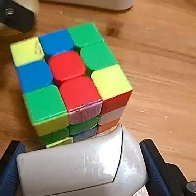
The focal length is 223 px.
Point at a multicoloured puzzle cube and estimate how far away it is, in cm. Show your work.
Location: (68, 77)
Edge pixels: (23, 98), (121, 69)
Size in the image = √((121 - 23)² + (98 - 69)²) = 102 px
Real size ≈ 5.3 cm
Distance = focal length · real size / size in the image = 223 · 5.3 / 102 = 11.6 cm
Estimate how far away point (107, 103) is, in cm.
11.1
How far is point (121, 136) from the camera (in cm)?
10.1
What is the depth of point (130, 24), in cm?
21.2
